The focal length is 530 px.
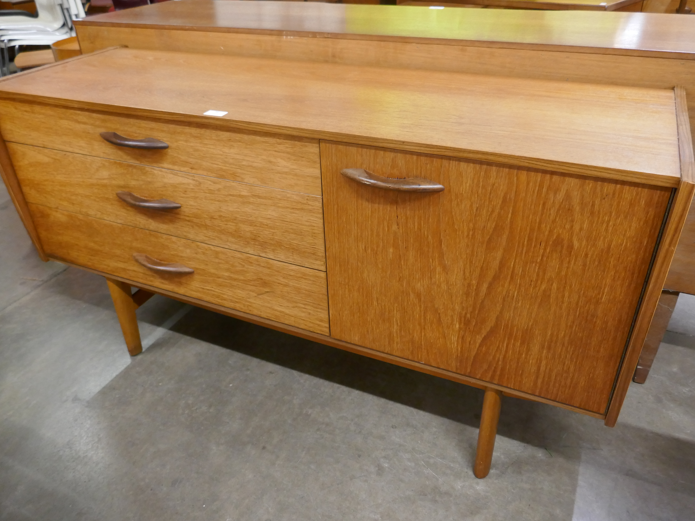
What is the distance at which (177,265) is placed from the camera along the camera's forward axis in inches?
45.0

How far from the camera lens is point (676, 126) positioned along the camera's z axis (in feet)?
2.64

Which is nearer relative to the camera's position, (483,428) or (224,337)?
(483,428)

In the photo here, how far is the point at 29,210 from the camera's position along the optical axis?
1.26m

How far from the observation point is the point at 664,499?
1075 millimetres

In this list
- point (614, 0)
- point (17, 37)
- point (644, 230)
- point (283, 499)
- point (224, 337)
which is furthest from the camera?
point (17, 37)

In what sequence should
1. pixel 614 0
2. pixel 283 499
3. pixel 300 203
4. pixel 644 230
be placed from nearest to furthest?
pixel 644 230 → pixel 300 203 → pixel 283 499 → pixel 614 0

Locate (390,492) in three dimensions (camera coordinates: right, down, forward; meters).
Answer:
(0.09, 0.48, 1.10)

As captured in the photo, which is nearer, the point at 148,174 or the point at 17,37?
the point at 148,174

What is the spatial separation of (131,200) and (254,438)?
598 millimetres

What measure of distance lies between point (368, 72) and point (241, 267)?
1.58 ft

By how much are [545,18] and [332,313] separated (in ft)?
2.81

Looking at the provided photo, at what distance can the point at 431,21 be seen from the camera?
1249 mm

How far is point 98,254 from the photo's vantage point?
1242mm

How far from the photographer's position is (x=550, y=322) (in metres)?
0.84

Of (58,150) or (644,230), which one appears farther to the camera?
(58,150)

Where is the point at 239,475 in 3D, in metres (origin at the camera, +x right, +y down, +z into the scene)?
(-0.23, 0.46, 1.14)

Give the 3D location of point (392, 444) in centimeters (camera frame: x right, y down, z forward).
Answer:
(10, 42, 121)

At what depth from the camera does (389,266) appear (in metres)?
0.91

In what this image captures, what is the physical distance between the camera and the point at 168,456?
3.90ft

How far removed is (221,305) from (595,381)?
0.74m

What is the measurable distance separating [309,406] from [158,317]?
61 centimetres

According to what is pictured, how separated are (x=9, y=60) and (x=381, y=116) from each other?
439 centimetres
